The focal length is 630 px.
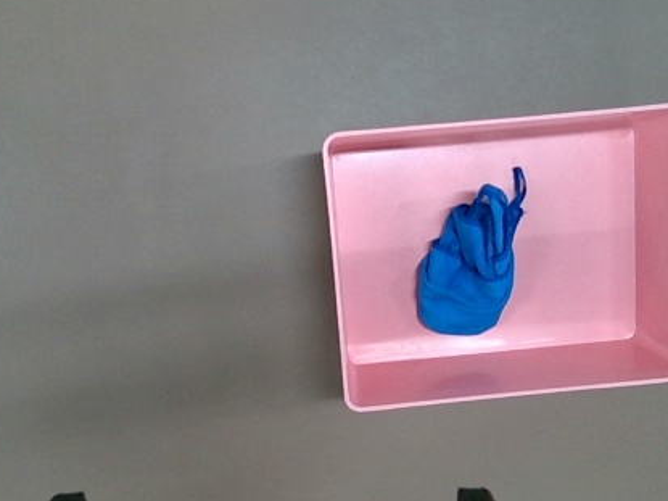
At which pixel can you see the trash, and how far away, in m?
(469, 273), 0.607 m

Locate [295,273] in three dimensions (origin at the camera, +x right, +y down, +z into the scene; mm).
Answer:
(-39, 23, 626)

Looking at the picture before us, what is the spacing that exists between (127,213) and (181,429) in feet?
0.756

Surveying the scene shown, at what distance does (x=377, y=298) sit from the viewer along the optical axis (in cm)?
63.2

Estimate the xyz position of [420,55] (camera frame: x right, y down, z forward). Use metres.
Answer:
(0.083, -0.186, 0.605)

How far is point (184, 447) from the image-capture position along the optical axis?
0.645 meters

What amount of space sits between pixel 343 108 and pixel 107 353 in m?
0.343

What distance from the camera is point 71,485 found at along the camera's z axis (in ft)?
2.115

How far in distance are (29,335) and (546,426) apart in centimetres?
54.7

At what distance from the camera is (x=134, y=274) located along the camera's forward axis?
0.619 meters

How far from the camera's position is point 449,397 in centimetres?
56.0

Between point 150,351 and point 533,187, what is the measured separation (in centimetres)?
42.0

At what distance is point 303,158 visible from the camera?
612 mm

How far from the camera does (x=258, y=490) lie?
2.147 feet

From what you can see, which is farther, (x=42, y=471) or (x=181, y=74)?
(x=42, y=471)

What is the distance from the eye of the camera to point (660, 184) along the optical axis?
59.0cm

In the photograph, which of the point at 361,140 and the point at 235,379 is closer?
the point at 361,140
